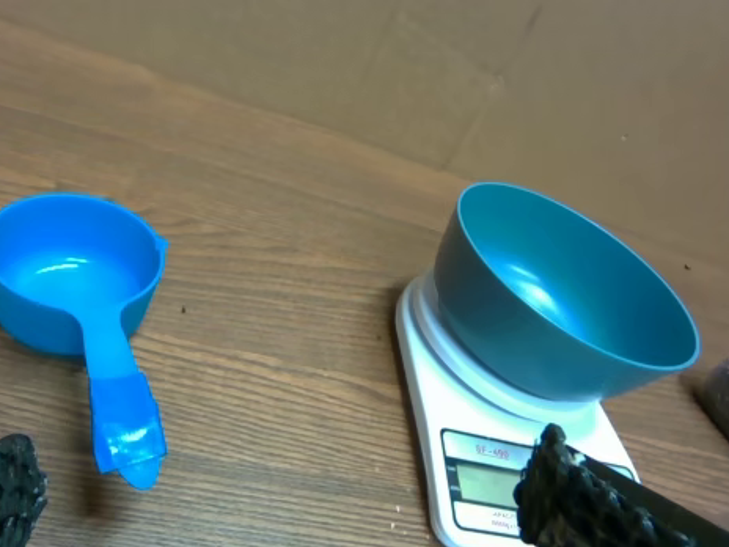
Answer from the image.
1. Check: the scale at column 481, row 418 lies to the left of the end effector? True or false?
false
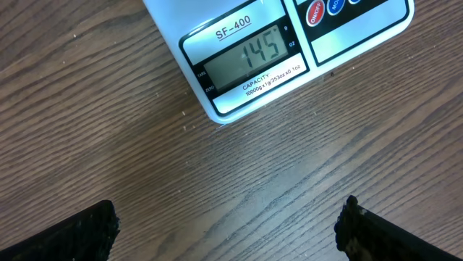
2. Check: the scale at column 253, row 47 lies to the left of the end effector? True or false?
false
